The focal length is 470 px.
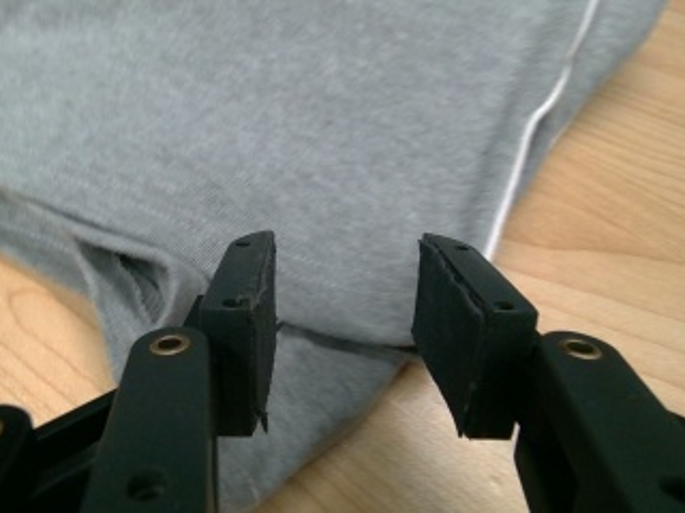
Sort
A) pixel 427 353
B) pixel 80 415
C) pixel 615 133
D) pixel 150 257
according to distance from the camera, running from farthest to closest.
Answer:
pixel 615 133 → pixel 150 257 → pixel 427 353 → pixel 80 415

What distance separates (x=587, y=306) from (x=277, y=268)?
9.3cm

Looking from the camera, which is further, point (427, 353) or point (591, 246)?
point (591, 246)

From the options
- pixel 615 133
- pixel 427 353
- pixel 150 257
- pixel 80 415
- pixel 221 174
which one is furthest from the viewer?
pixel 615 133

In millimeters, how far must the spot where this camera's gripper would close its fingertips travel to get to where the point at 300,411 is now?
35

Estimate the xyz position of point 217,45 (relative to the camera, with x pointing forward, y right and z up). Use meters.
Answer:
(0.170, -0.047, 0.079)

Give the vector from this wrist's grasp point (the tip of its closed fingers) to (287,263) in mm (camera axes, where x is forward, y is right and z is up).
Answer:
(23, -17, 4)

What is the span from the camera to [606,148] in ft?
0.596

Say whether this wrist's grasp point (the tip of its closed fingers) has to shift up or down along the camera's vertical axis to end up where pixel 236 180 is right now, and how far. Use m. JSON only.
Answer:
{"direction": "up", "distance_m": 0.031}

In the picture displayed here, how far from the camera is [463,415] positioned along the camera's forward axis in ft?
0.256

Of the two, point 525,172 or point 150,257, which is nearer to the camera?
point 150,257

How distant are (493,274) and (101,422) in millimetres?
66

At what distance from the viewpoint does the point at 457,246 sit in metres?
0.093

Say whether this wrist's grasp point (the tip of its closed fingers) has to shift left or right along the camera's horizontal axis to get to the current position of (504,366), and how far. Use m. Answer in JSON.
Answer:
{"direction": "right", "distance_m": 0.024}

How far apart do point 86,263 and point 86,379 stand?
0.099 ft

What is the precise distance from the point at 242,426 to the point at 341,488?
0.051 meters

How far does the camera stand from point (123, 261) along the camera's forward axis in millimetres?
121

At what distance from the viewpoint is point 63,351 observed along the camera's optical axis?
0.122 meters

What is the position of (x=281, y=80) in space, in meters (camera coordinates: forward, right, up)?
(0.163, -0.022, 0.063)

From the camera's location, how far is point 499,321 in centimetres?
7.1

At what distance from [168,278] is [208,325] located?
0.159 ft

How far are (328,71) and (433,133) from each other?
43 millimetres

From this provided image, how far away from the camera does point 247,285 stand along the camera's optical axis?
77mm

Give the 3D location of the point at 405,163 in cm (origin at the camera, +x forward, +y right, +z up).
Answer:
(15.2, 2.0, 3.0)

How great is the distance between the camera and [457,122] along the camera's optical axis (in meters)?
0.157

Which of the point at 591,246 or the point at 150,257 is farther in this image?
the point at 591,246

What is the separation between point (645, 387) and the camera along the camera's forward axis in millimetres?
63
